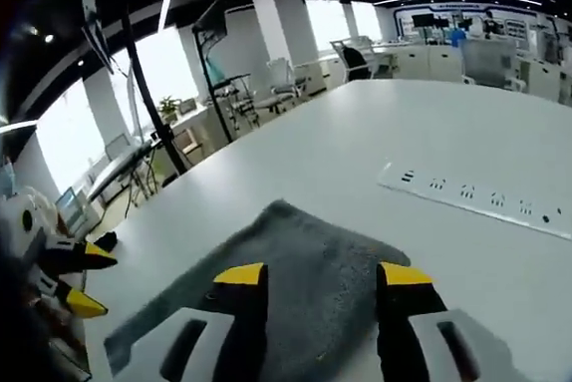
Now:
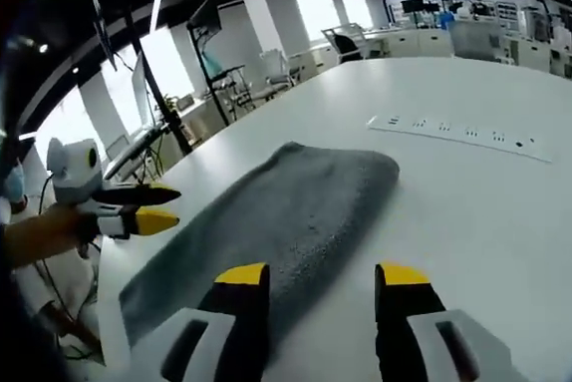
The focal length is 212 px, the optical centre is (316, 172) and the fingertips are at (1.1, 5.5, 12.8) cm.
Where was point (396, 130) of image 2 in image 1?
[410, 191]
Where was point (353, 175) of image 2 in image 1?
[355, 267]
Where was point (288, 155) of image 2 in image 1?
[278, 219]
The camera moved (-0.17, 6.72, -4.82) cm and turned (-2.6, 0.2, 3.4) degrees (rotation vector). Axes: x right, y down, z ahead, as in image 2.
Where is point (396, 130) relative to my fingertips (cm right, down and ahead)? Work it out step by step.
Same point in image 1: (410, 191)
Lens distortion: too large to triangulate
Depth ≈ 29.3 cm
Right of the camera ≈ 11.7 cm
Down from the camera ≈ -6.3 cm
Offset = (right, down, depth) - fingertips = (11.7, -6.3, 29.3) - (1.1, 5.5, 12.8) = (10.6, -11.8, 16.5) cm
Between the fingers? no
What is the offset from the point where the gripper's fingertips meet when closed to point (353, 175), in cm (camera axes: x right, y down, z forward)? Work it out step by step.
Same point in image 1: (355, 267)
Lens distortion: too large to triangulate
Depth ≈ 20.9 cm
Right of the camera = (x - centre x) × depth / focal length = (353 - 316) × 20.9 / 212 = 3.6 cm
Down from the camera = (y - centre y) × depth / focal length = (175 - 172) × 20.9 / 212 = 0.3 cm
Offset = (right, down, depth) - fingertips = (3.6, 0.3, 20.9) - (1.1, 5.5, 12.8) = (2.5, -5.2, 8.1) cm
Between the fingers? no
